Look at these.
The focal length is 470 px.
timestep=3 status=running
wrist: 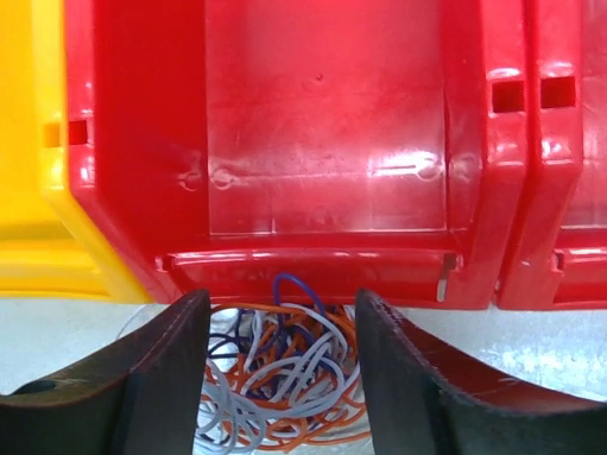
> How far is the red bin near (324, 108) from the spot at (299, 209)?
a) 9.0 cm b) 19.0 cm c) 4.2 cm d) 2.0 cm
c)
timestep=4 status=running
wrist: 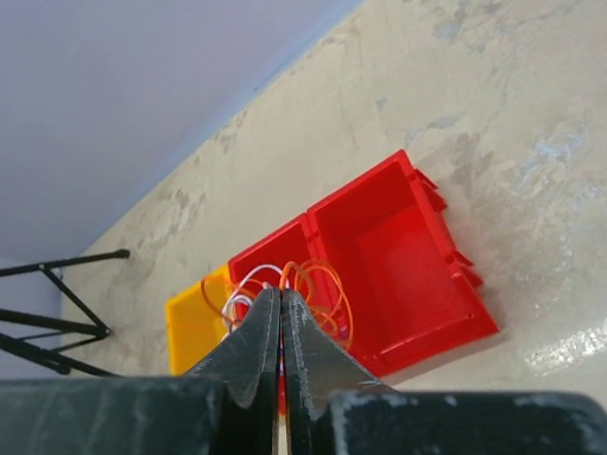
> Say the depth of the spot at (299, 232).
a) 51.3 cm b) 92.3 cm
a)
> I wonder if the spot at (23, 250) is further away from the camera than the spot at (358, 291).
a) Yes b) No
a)
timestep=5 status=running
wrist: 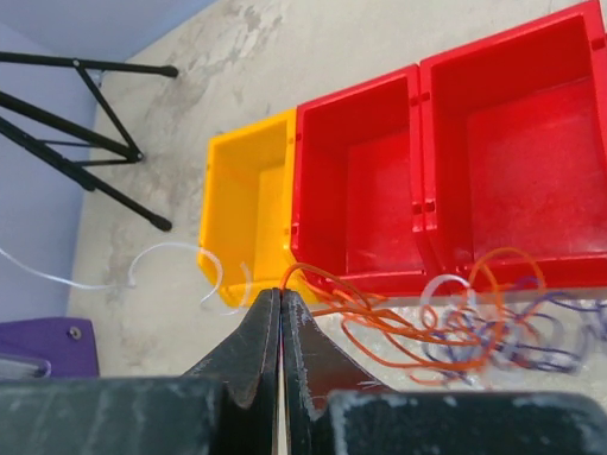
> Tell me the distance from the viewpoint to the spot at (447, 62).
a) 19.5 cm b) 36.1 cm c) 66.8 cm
b)
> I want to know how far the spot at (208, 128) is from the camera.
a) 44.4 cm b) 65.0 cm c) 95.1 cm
b)
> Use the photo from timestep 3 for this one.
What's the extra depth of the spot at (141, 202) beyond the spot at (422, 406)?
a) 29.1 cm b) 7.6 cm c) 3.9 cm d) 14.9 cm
b)
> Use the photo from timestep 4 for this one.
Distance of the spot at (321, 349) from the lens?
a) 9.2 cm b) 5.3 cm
a)
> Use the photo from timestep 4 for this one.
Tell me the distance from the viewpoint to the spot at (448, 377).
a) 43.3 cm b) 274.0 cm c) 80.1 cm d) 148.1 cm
a)
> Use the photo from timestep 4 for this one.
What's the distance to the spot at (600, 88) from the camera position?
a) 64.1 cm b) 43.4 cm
b)
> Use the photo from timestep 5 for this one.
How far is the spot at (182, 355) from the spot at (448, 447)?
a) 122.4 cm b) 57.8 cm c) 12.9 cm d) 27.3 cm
b)
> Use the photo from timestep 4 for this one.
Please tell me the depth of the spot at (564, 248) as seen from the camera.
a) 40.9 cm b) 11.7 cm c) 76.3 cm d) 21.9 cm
a)
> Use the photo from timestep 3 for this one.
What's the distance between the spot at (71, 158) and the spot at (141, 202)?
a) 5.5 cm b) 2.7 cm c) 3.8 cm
b)
